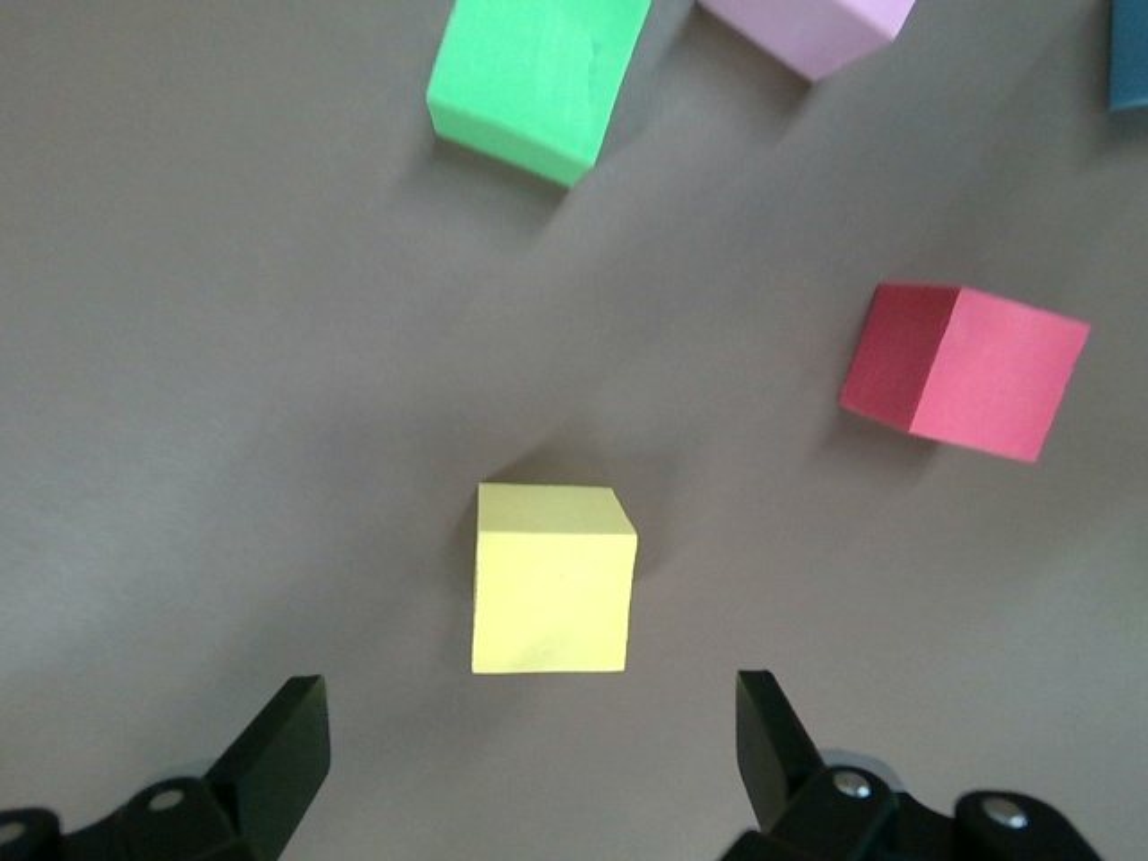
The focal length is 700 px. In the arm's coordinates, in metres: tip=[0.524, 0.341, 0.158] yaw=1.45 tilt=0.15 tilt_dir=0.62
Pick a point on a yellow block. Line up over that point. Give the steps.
Yellow block: pixel (553, 578)
Spot straight below the gripper: (519, 526)
Gap right in the image: about 0.012 m
Gap up in the image: about -0.020 m
Image right, in the arm's axes = (cos(yaw), sin(yaw)) = (cos(1.45), sin(1.45)) = (0.121, 0.993)
Image up, in the arm's axes = (-sin(yaw), cos(yaw)) = (-0.993, 0.121)
Move = gap right * image right + gap up * image up = 0.012 * (0.121, 0.993) + (-0.020) * (-0.993, 0.121) = (0.021, 0.009) m
New position = tip + move = (0.524, 0.341) + (0.021, 0.009) = (0.545, 0.350) m
Length of the move = sqrt(0.021^2 + 0.009^2) = 0.023 m
Lined up before the move (within 0.02 m)? 0.023 >= 0.02, so no
